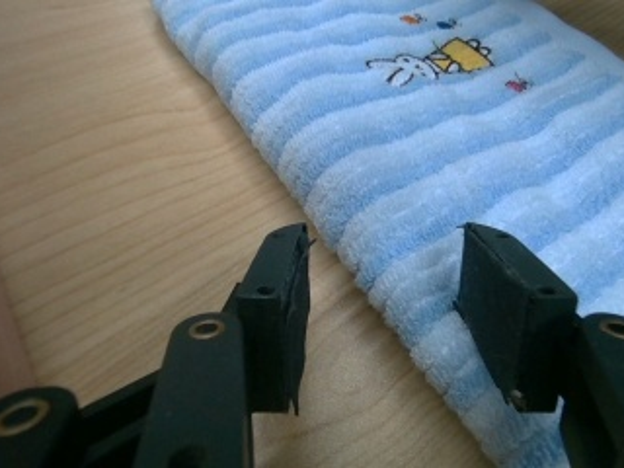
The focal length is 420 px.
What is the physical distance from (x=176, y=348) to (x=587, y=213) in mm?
133

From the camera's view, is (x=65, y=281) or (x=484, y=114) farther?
(x=484, y=114)

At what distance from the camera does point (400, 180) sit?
0.426 feet

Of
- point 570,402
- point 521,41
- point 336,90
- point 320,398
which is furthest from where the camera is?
point 521,41

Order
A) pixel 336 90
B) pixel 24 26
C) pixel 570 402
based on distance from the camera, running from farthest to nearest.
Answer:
pixel 24 26, pixel 336 90, pixel 570 402

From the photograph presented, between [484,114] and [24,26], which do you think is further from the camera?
[24,26]

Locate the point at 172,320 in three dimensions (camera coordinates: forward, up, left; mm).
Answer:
(122, -25, 39)

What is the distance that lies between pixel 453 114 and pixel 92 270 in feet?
0.430

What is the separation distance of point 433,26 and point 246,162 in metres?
0.109

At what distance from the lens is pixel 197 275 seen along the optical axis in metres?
0.130

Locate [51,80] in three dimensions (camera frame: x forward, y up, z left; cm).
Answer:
(18.5, 6.4, 10.9)

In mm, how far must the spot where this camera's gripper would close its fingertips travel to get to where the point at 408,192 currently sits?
28

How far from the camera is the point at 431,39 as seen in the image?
0.597ft

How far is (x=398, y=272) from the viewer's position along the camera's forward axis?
10.2 centimetres

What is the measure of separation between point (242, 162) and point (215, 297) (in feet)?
0.179

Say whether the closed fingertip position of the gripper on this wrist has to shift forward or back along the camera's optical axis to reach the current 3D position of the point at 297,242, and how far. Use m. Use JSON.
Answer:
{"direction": "back", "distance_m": 0.021}

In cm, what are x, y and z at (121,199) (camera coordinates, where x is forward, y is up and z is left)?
(14.8, 1.2, 6.4)

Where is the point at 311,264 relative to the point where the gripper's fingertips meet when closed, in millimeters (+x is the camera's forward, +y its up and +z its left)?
(20, -2, 18)

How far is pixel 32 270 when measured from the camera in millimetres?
132

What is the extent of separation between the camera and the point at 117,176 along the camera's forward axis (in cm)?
15.4

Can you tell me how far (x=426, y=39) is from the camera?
0.182 meters

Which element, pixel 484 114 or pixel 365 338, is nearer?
pixel 365 338

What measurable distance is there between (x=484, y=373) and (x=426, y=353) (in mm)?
17

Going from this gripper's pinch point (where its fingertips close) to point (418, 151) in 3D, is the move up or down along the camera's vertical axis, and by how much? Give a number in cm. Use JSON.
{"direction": "up", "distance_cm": 3.5}

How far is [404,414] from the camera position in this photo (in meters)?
0.107

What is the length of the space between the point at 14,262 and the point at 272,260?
0.096 metres

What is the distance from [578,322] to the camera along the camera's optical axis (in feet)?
0.217
